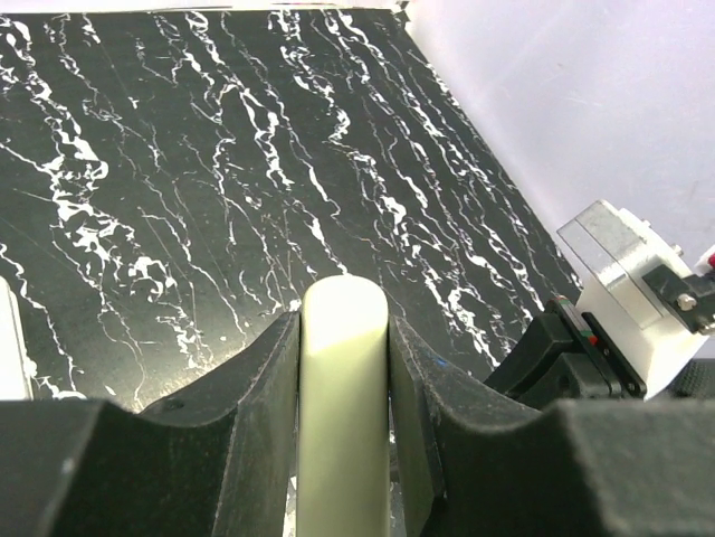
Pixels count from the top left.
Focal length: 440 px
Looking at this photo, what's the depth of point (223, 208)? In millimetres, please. The depth is 473 mm.
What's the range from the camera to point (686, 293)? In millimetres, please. The depth is 152 mm.
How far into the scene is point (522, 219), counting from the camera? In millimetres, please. The depth is 694 mm.
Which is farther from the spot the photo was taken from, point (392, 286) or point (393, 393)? That would be point (392, 286).
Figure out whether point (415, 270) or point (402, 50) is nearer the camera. Point (415, 270) is nearer.
